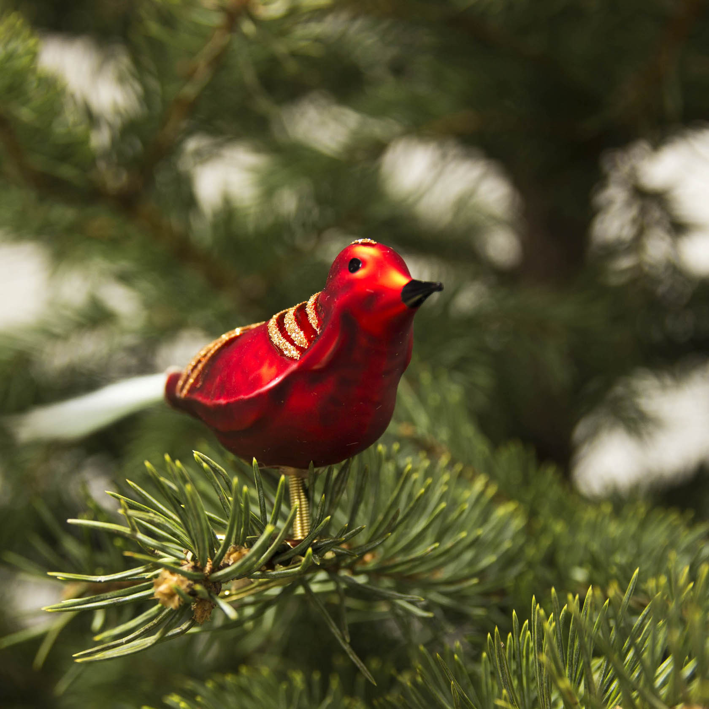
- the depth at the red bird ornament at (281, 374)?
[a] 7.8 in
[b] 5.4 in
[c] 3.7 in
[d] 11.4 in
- d
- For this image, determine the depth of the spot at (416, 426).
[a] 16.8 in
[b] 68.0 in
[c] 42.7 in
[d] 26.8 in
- a
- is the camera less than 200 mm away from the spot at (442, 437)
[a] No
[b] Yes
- a
